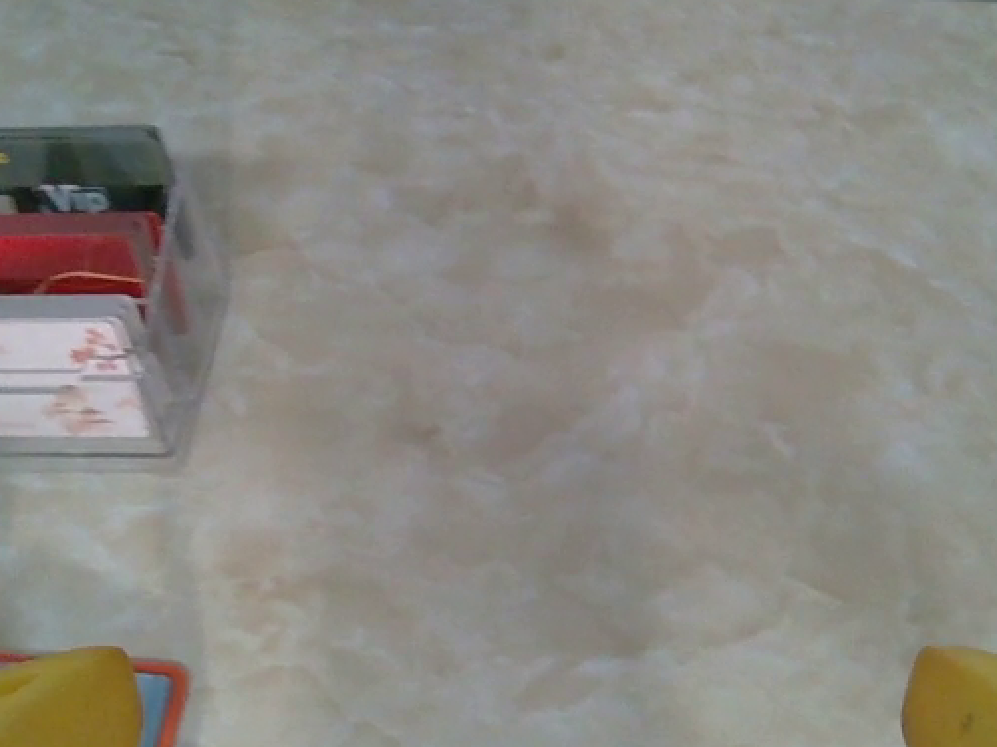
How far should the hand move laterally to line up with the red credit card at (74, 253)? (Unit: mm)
About 174 mm left, I think.
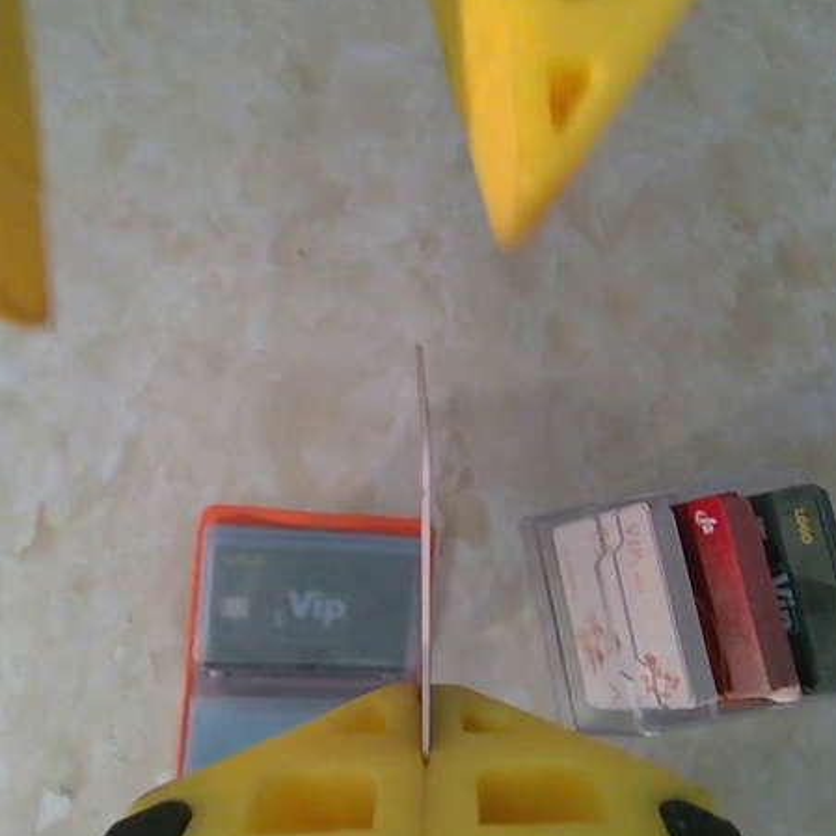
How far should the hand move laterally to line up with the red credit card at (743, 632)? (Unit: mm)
About 141 mm right, I think.
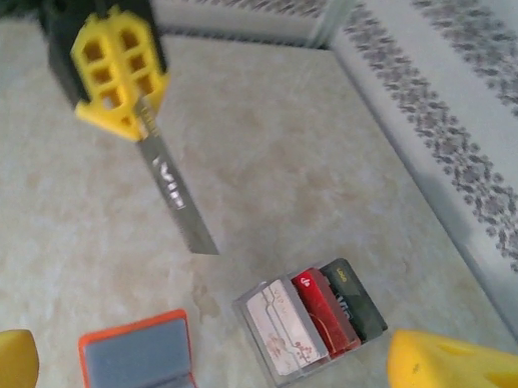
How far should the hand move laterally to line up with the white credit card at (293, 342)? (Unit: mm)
About 85 mm right, I think.
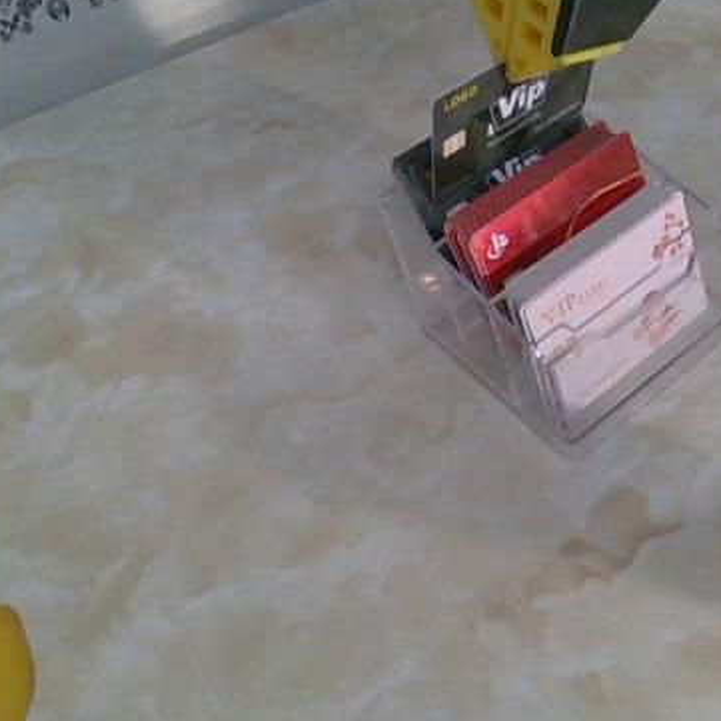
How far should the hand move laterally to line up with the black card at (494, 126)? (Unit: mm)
About 29 mm right, I think.
